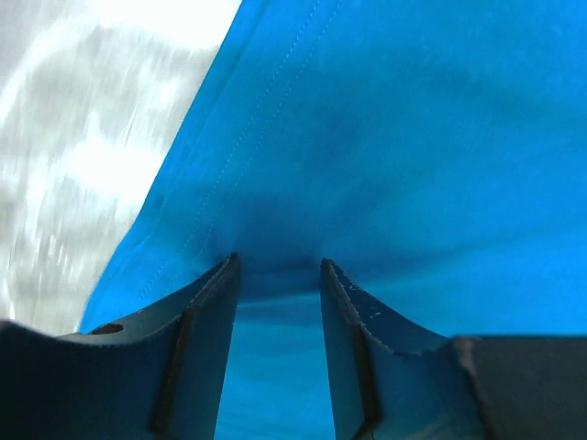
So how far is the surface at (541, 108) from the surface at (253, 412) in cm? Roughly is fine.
19 cm

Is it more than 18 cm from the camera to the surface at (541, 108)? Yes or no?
No

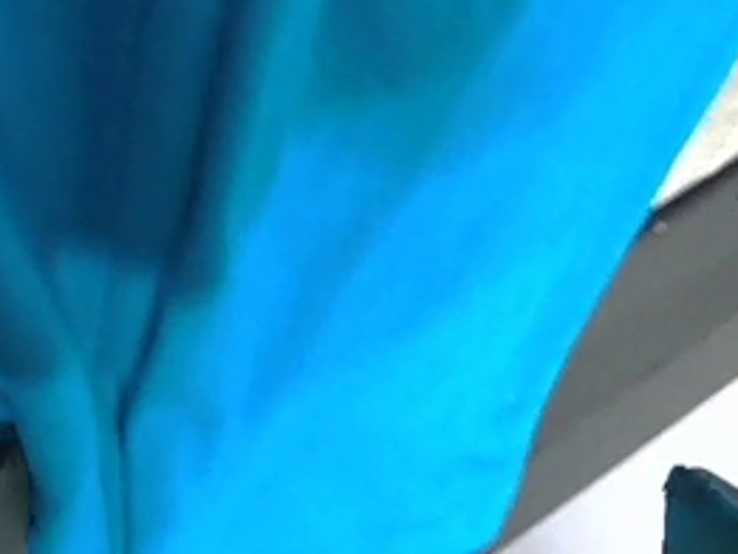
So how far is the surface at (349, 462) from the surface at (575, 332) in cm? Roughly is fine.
6 cm

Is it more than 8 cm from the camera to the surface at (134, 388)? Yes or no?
Yes

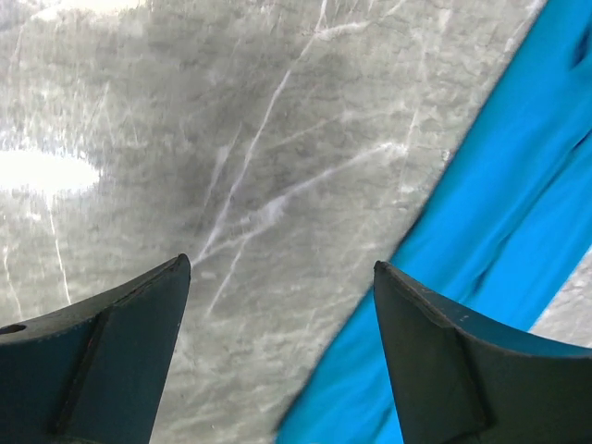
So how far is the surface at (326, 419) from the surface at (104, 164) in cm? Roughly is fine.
27 cm

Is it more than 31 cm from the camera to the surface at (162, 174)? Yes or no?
No

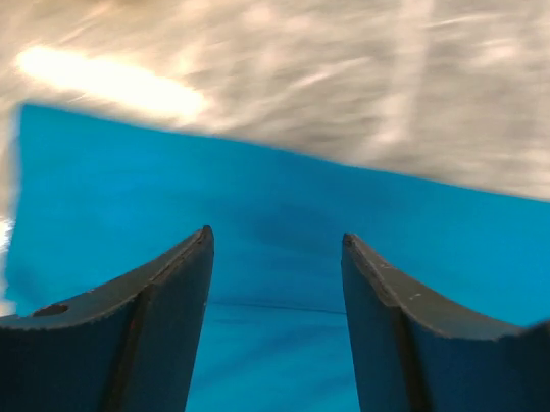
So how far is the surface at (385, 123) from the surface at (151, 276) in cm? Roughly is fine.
18 cm

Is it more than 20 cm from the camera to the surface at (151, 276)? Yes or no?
No

